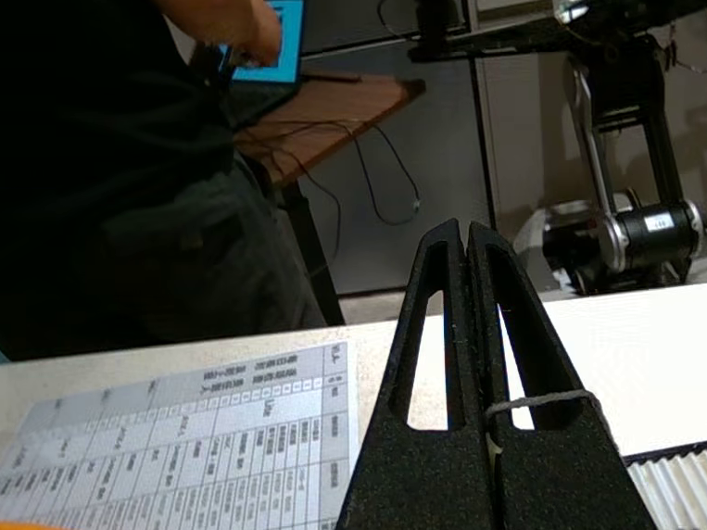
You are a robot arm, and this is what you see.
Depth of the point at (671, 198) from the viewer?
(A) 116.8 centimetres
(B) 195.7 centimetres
(A) 116.8 centimetres
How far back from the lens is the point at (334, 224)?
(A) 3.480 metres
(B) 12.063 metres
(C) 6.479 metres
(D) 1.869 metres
(D) 1.869 metres
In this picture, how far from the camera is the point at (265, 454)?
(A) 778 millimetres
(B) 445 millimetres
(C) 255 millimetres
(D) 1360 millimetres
(B) 445 millimetres
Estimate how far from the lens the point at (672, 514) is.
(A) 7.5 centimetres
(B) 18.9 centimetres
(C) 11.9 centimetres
(B) 18.9 centimetres
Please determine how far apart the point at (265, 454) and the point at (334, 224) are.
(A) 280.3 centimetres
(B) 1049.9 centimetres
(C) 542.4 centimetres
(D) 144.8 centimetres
(D) 144.8 centimetres
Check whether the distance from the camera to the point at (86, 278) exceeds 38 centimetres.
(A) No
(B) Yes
(B) Yes
